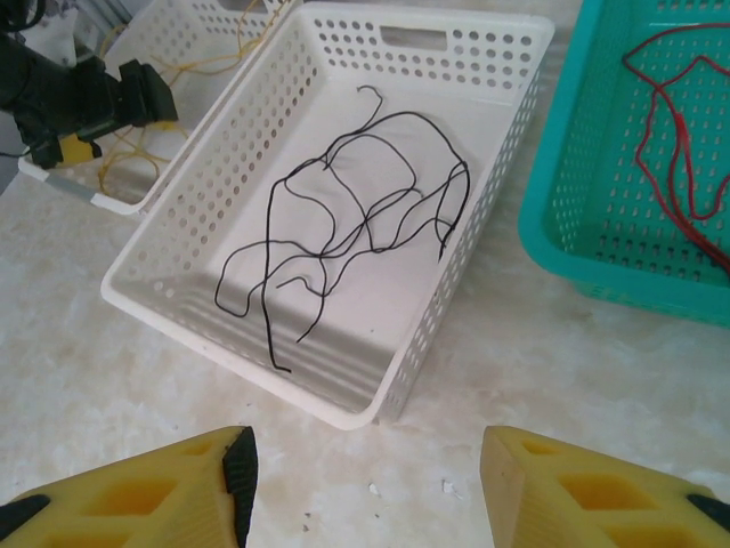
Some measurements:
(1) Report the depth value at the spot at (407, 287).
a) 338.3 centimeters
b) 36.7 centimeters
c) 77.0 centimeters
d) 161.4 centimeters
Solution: b) 36.7 centimeters
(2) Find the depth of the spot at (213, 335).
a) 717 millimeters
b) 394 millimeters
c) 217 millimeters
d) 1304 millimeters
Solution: b) 394 millimeters
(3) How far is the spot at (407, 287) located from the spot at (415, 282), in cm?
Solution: 0.7 centimeters
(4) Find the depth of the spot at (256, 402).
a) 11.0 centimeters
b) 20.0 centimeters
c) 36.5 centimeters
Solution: c) 36.5 centimeters
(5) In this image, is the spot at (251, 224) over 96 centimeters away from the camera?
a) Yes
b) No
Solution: b) No
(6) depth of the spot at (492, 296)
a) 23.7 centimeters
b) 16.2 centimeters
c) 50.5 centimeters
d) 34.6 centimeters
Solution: d) 34.6 centimeters
